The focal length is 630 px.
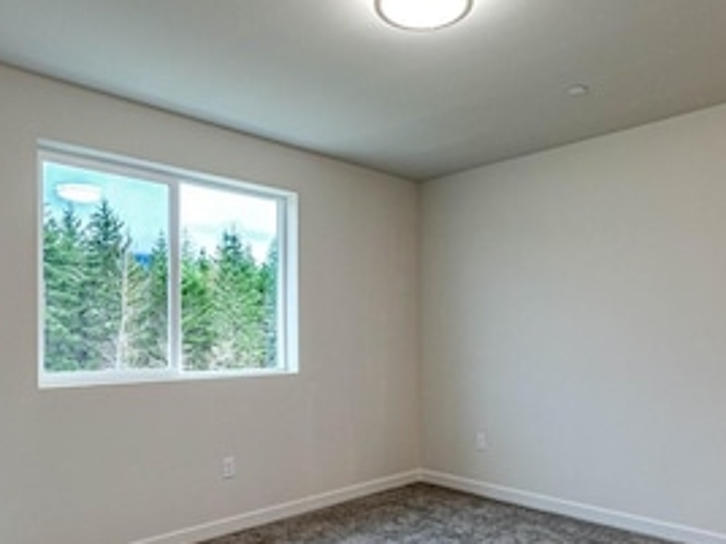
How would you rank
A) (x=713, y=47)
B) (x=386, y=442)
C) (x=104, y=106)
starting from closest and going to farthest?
(x=713, y=47) → (x=104, y=106) → (x=386, y=442)

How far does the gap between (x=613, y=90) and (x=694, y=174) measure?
28.2 inches

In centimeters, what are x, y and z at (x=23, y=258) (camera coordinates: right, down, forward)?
(-157, -3, 302)

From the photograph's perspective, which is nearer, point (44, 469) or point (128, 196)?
point (44, 469)

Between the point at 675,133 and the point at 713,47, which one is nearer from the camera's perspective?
the point at 713,47

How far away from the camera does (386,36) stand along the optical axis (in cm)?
273

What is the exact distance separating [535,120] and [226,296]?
209 centimetres

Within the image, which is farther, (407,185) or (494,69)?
(407,185)

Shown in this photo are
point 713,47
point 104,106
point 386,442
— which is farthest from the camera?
point 386,442

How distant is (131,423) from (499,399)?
7.92 feet

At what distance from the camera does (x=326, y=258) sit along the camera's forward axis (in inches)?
171

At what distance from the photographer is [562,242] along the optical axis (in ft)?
13.3

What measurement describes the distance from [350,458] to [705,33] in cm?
321

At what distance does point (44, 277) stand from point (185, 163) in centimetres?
99

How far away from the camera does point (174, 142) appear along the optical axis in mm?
3637

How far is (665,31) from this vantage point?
2644mm

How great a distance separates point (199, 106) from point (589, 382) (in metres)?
2.78

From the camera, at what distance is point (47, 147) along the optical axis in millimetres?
3209

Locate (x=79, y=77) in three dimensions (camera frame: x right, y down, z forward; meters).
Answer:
(-1.33, -0.89, 3.19)

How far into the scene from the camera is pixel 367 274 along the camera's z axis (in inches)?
181

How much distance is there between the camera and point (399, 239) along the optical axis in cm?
487

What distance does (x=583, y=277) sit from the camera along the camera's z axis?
154 inches

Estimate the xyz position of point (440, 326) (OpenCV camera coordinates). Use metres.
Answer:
(0.60, 0.45, 4.77)
